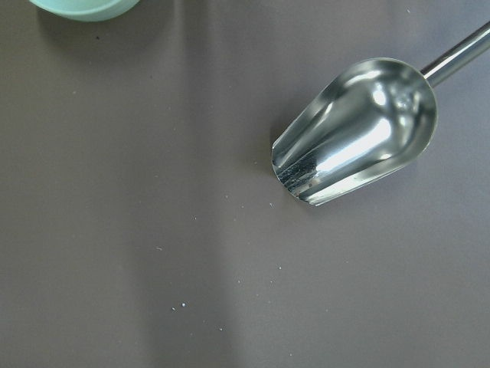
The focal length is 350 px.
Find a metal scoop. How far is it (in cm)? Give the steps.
Pixel: (370, 123)
Edges: (353, 65), (425, 147)
Span in the image = √((425 − 353)² + (147 − 65)²) = 109 px
True span ≈ 9.3 cm
Distance = focal length × true span / span in the image = 350 × 9.3 / 109 = 29.9 cm
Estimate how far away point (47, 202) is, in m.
0.352
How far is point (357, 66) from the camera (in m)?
0.300
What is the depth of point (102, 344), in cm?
35.6
